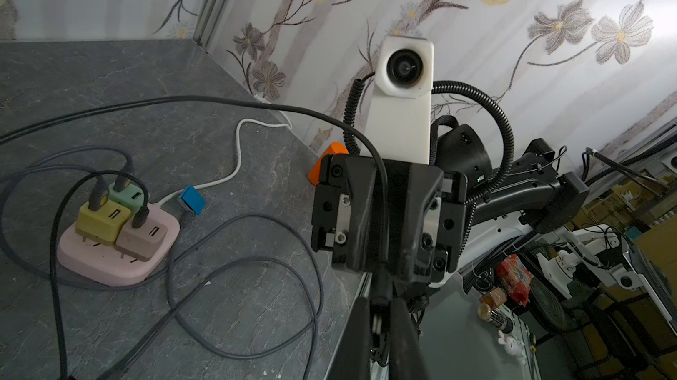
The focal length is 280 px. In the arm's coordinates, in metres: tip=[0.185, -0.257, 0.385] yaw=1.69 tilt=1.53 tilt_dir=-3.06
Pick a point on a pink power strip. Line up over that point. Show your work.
Pink power strip: at (117, 245)
Spot straight below the gripper: below the image
Error right in the image ≈ -0.145 m
Error up in the image ≈ 0.183 m
Image right, in the arm's axes = (cos(yaw), sin(yaw)) = (cos(1.69), sin(1.69)) = (-0.119, 0.993)
Image up, in the arm's axes = (-sin(yaw), cos(yaw)) = (-0.993, -0.119)
Move = error right × image right + error up × image up = -0.145 × (-0.119, 0.993) + 0.183 × (-0.993, -0.119) = (-0.164, -0.166) m
Goal = tip + move = (0.185, -0.257) + (-0.164, -0.166) = (0.021, -0.423) m
Length of the move = √((-0.164)² + (-0.166)²) = 0.233 m
Lined up before the move (within 0.02 m)? 0.233 ≥ 0.02, so no
